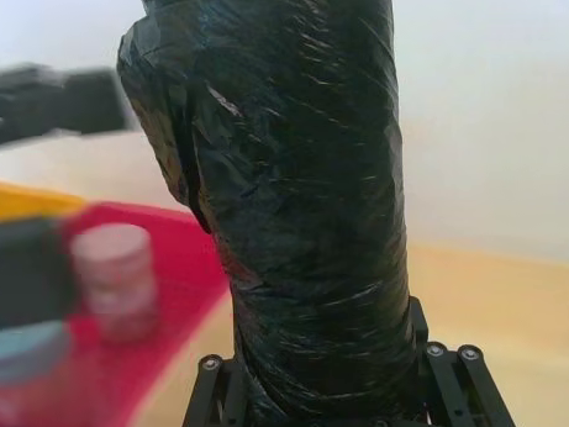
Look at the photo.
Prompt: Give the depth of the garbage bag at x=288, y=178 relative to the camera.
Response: It's 0.09 metres away.

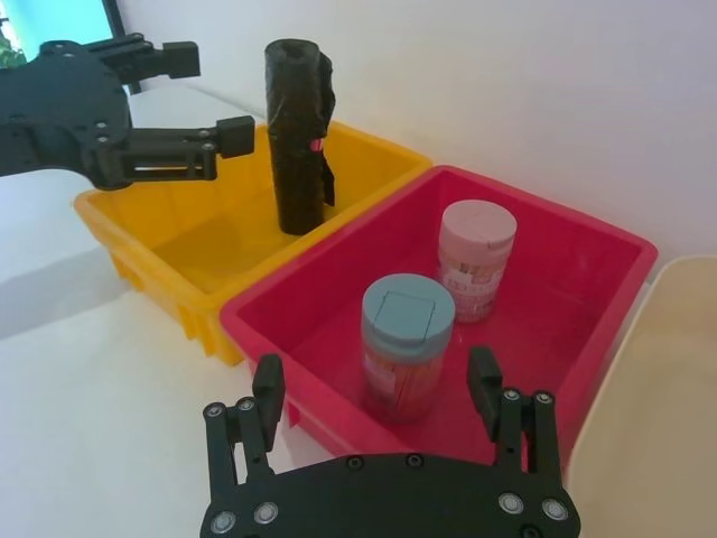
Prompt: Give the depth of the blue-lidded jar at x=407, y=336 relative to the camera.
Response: It's 0.22 metres away.

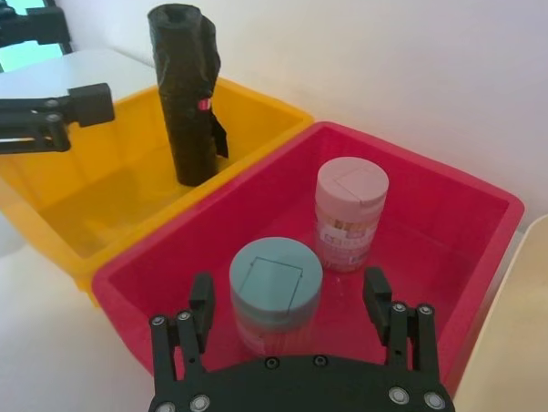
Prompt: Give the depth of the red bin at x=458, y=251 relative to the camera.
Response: It's 0.30 metres away.

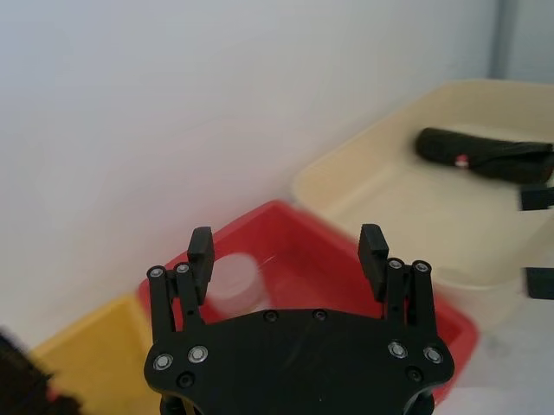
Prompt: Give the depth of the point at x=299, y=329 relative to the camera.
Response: It's 0.11 metres away.

